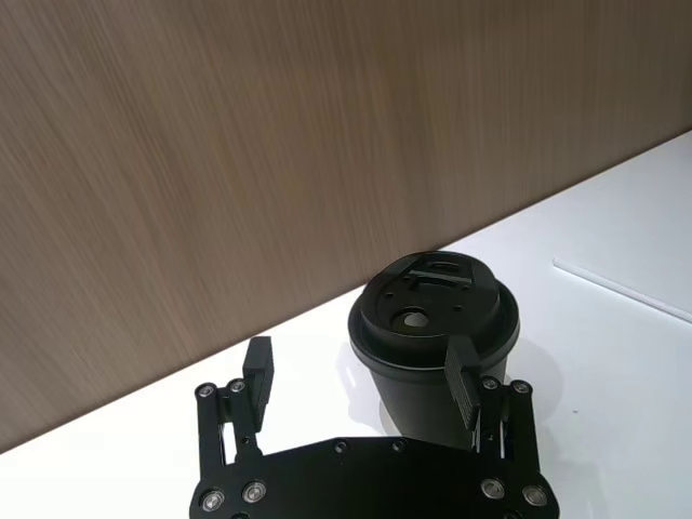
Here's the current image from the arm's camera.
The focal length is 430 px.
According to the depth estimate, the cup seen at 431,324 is 0.20 m from the camera.
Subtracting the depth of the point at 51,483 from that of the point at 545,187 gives 0.25 m.
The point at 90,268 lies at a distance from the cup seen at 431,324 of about 0.25 m.
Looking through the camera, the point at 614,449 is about 0.25 m away.
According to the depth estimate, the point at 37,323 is 0.30 m from the camera.
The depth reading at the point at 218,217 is 0.34 m.
